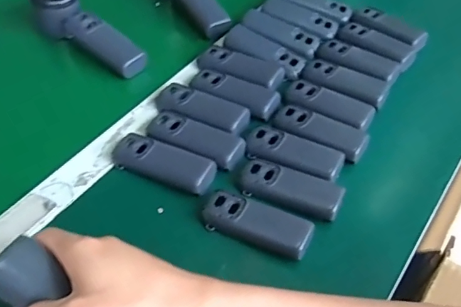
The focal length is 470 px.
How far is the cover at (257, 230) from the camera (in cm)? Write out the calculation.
Endpoints: (204, 204), (309, 244)
Physical size ≈ 10.5 cm
Size in the image = √((309 - 204)² + (244 - 204)²) = 112 px
Distance from the camera = focal length · physical size / size in the image = 470 · 10.5 / 112 = 44.1 cm
